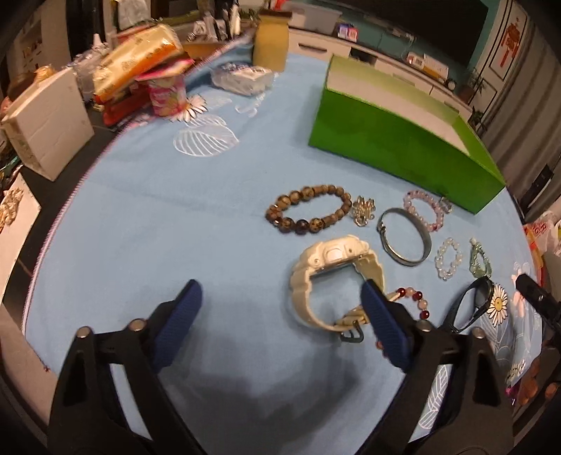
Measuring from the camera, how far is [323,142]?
0.721 ft

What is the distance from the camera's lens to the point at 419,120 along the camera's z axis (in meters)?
0.323

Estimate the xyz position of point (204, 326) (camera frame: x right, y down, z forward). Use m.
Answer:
(-0.049, 0.068, 0.122)

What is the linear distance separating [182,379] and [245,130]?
9.67 inches

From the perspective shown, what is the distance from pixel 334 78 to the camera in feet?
1.032

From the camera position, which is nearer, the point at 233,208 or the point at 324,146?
the point at 233,208

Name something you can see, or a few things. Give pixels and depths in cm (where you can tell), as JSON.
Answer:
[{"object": "red bead bracelet", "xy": [414, 301]}, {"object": "brown bead bracelet", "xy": [309, 209]}, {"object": "blue flowered tablecloth", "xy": [182, 217], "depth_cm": 16.1}, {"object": "metal bangle", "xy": [405, 236]}, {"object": "pink cup", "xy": [167, 93], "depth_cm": 20.8}, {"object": "yellow jar", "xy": [270, 49], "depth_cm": 31.2}]

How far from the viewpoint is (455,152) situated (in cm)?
16.9

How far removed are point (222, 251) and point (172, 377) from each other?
0.099 meters

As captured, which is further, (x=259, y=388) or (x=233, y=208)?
(x=233, y=208)

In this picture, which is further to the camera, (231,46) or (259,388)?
(231,46)

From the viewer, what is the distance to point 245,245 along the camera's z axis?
15.7 centimetres

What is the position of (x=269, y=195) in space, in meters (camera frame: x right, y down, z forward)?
(-0.009, -0.023, 0.184)

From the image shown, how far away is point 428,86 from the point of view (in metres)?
1.322

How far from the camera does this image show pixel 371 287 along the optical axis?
99mm

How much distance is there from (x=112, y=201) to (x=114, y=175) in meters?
0.036

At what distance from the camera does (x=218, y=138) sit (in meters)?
0.217

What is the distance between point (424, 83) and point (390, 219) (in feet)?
6.744
